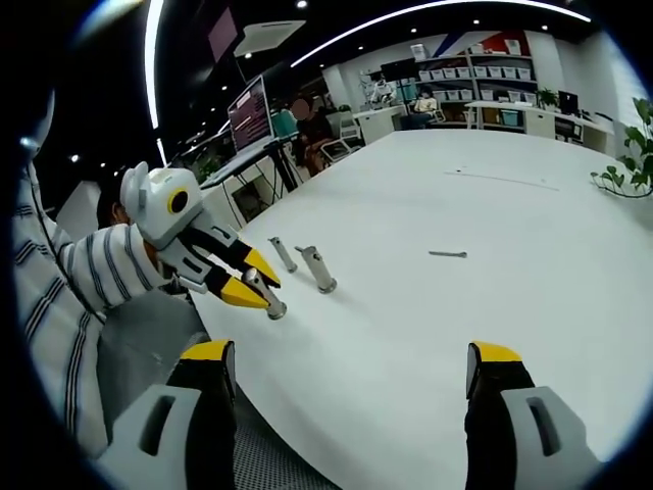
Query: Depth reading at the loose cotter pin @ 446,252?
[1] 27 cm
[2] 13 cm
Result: 1
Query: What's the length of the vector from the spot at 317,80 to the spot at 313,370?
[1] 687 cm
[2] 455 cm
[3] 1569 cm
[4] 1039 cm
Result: 1
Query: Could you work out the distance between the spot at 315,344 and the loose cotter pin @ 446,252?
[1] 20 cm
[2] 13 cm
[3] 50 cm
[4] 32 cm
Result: 1
